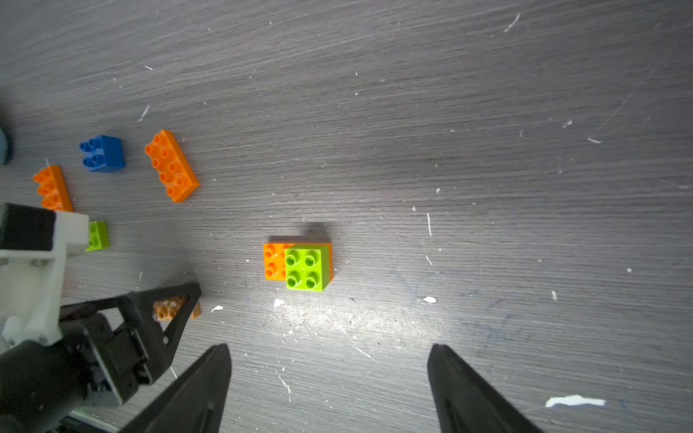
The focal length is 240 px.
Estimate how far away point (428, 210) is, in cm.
18.6
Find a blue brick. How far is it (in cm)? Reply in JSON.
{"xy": [104, 160], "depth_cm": 26.2}
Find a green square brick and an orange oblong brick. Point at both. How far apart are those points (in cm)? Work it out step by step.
Green square brick: at (306, 259), depth ≈ 19.0 cm
Orange oblong brick: at (176, 176), depth ≈ 24.9 cm
Offset across the image ≈ 15.7 cm
Depth offset = 24.9 - 19.0 = 5.9 cm
Distance = √(offset across the image² + depth offset²) = √(15.7² + 5.9²) = 16.8 cm
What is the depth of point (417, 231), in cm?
19.0
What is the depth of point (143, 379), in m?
0.196
